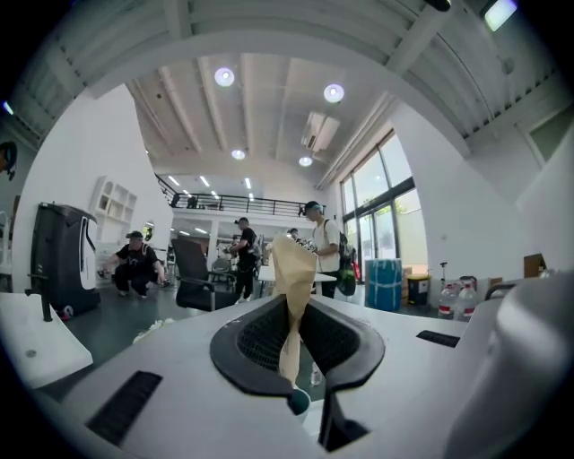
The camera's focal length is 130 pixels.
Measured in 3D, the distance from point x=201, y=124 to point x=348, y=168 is 609 centimeters.
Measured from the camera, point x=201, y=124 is 414 centimeters away.
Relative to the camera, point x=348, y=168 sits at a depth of 449 centimeters.
